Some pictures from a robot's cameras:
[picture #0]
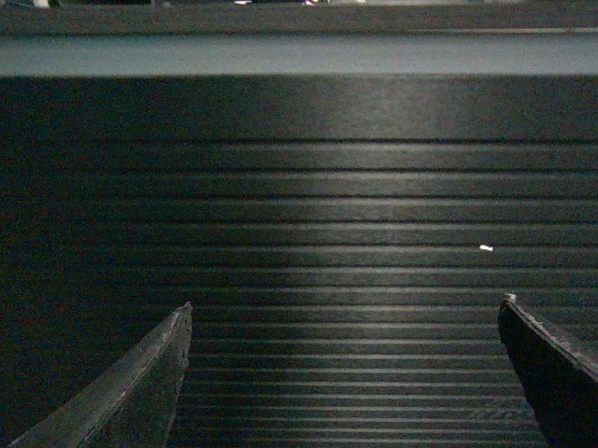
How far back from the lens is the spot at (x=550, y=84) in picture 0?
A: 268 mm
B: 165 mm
A: 268 mm
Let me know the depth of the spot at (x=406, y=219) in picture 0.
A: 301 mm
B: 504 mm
A: 301 mm
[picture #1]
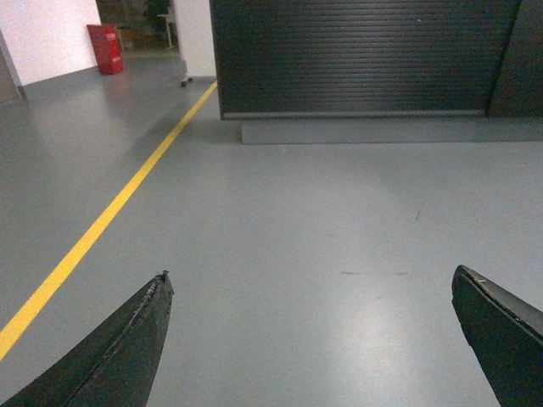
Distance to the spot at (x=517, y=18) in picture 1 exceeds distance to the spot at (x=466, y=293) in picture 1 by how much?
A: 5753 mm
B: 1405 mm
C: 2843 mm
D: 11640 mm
B: 1405 mm
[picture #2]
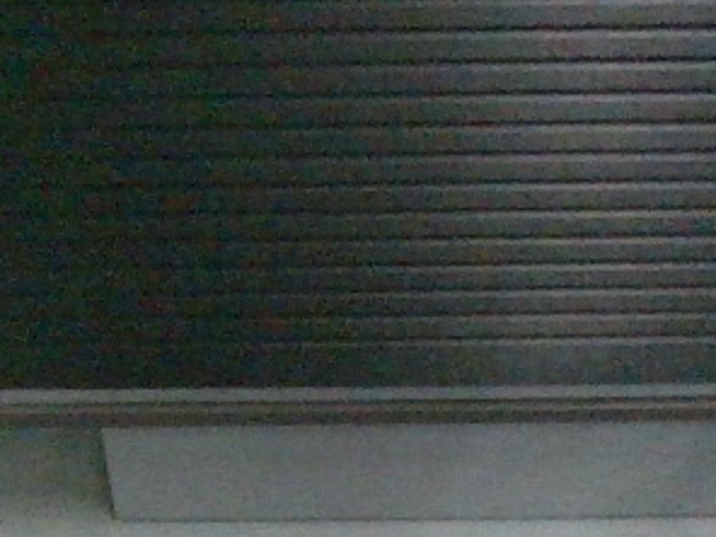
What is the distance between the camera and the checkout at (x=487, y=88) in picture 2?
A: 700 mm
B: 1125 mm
A: 700 mm
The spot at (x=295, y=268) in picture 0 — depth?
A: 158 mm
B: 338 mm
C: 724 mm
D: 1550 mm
B: 338 mm
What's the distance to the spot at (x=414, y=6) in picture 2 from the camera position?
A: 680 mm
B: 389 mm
A: 680 mm
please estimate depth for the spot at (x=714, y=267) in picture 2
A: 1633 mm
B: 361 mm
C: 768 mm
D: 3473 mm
C: 768 mm
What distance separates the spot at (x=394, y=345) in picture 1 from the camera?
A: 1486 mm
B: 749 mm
B: 749 mm
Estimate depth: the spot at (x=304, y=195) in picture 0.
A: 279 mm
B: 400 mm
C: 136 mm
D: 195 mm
A: 279 mm
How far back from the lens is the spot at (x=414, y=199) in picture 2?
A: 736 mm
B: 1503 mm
A: 736 mm
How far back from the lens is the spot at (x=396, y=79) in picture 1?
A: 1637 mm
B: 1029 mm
A: 1637 mm
